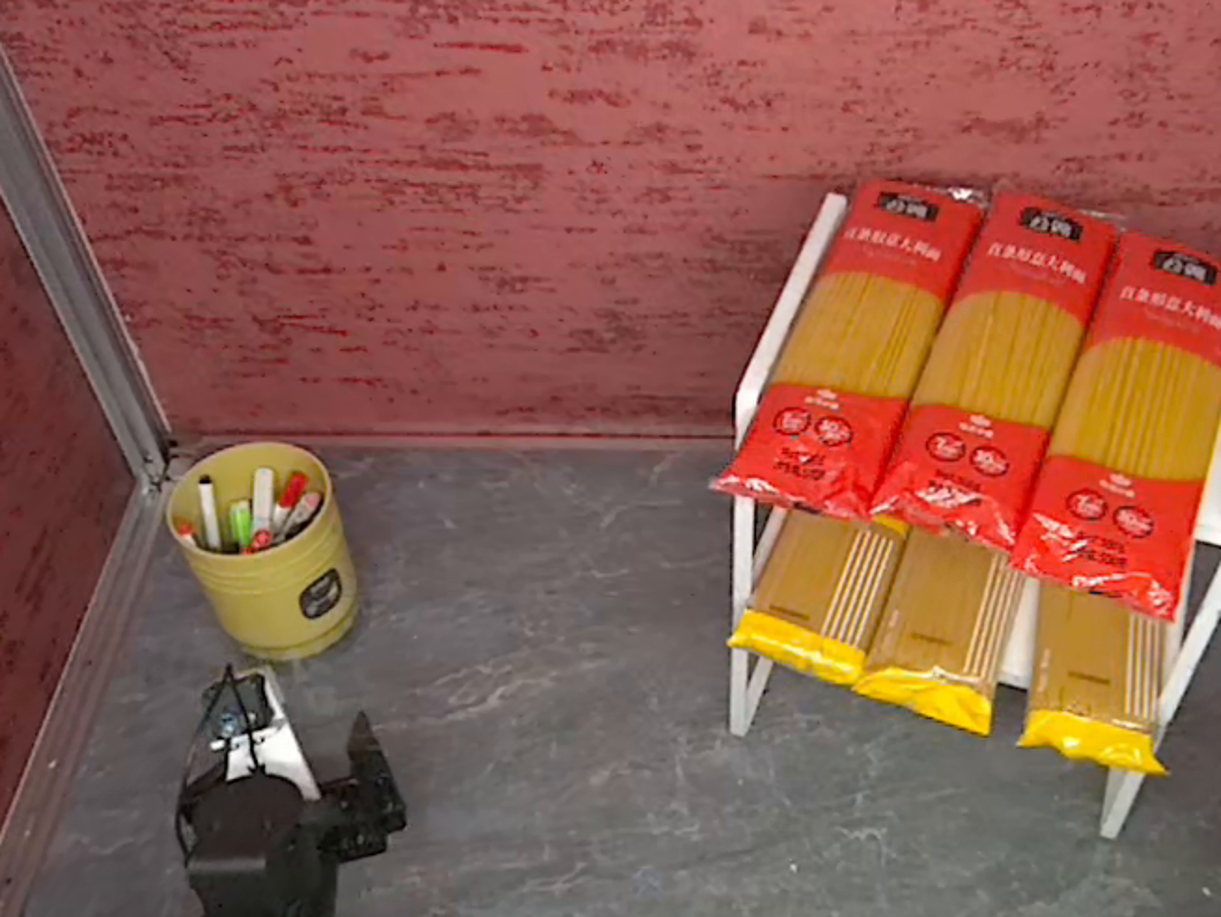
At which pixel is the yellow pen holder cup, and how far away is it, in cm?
(266, 546), 95.3 cm
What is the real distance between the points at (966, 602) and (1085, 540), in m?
0.20
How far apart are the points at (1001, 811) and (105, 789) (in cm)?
67.2
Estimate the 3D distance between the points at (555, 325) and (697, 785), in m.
0.42
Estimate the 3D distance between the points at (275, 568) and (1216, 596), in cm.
62.7
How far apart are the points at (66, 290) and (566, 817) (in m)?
0.60
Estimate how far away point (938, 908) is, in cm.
95.3
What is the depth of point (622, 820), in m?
0.99
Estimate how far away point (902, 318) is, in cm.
80.5
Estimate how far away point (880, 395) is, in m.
0.77
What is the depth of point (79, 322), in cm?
112.6
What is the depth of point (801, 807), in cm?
100.2
